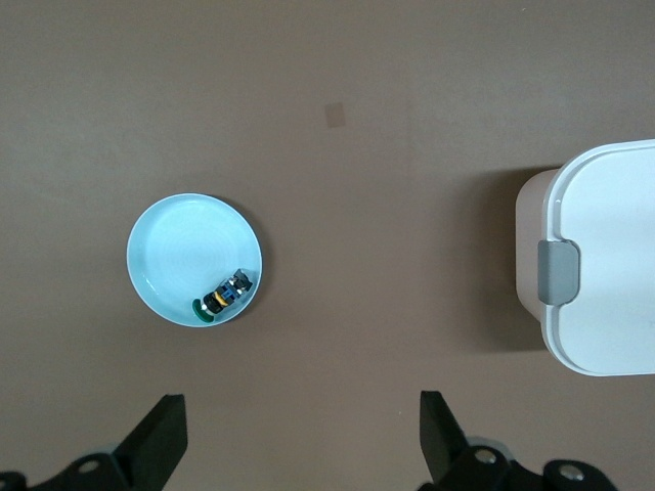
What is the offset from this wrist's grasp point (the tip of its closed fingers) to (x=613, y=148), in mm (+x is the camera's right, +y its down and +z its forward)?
(271, -155, 198)

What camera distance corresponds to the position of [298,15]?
49.3 cm

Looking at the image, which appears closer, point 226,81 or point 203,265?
point 226,81

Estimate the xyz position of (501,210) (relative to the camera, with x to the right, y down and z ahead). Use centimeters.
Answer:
(22.9, -5.3, 52.8)

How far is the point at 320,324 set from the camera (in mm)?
564

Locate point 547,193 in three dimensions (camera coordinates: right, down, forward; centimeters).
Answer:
(21.0, -5.5, 38.3)

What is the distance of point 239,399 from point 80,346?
249 millimetres

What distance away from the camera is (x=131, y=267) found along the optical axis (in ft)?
1.770

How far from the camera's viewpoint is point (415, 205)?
530 mm

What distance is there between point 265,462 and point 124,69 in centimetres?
59.6

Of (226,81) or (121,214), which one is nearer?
(226,81)

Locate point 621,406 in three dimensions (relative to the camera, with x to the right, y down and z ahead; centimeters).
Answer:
(42.3, 22.8, 57.2)

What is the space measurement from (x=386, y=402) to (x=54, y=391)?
0.501 meters

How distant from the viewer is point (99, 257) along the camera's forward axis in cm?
55.7

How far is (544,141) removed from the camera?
1.675ft

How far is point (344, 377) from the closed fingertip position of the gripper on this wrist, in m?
0.432

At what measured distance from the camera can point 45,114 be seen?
524 millimetres

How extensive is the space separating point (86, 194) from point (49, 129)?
9.7 cm

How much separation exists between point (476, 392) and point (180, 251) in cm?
46.9

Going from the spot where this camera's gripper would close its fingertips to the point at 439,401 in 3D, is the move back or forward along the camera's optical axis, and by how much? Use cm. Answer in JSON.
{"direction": "back", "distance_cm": 2.7}

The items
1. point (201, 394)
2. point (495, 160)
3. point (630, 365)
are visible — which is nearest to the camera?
point (630, 365)

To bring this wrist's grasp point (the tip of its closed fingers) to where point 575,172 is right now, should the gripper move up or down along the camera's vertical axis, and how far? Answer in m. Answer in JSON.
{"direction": "up", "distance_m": 0.136}

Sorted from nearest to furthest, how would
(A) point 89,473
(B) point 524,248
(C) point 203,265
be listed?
1. (A) point 89,473
2. (B) point 524,248
3. (C) point 203,265

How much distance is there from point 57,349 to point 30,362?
0.163ft

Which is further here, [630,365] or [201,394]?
[201,394]

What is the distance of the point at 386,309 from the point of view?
1.827ft

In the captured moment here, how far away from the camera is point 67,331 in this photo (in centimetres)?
57.9
